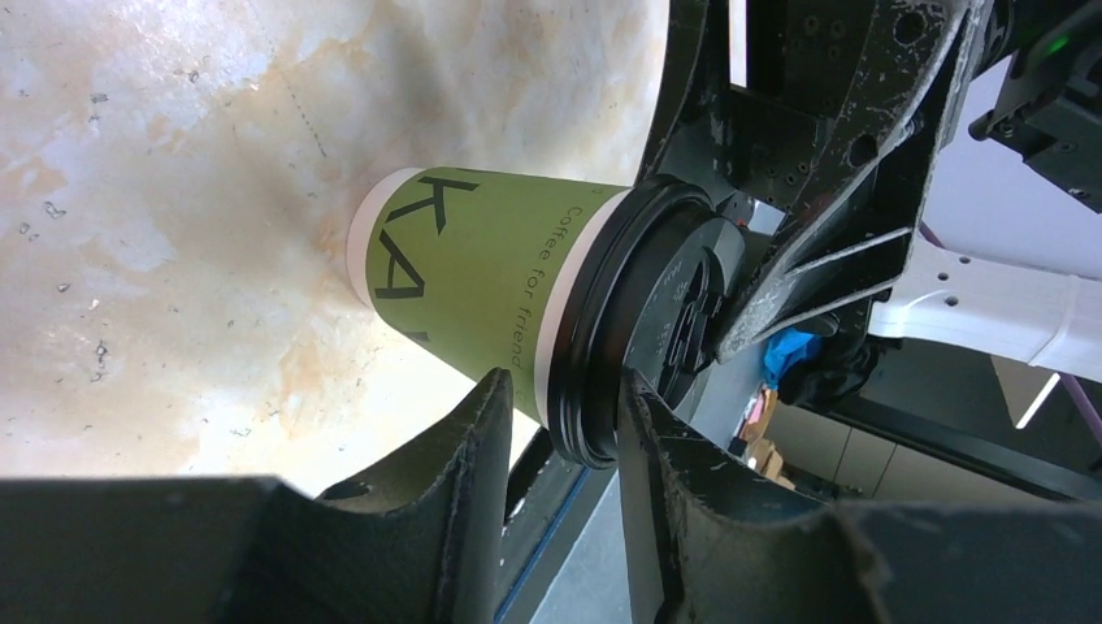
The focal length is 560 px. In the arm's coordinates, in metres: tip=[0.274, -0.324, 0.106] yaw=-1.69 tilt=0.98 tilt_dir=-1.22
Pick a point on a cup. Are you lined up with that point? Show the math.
Cup: at (481, 273)
Spot straight below the gripper: (450, 336)
Offset right in the picture ≈ 0.003 m
Offset up in the picture ≈ 0.024 m
Picture right, in the arm's axes = (cos(yaw), sin(yaw)) = (cos(-1.69), sin(-1.69)) = (-0.119, -0.993)
Picture up, in the arm's axes = (-sin(yaw), cos(yaw)) = (0.993, -0.119)
Move = offset right × picture right + offset up × picture up = 0.003 × (-0.119, -0.993) + 0.024 × (0.993, -0.119) = (0.023, -0.006) m
Goal = tip + move = (0.274, -0.324) + (0.023, -0.006) = (0.297, -0.330) m
Length of the move = √(0.023² + (-0.006)²) = 0.024 m
Lined up (within 0.02 m)? 0.024 ≥ 0.02, so no
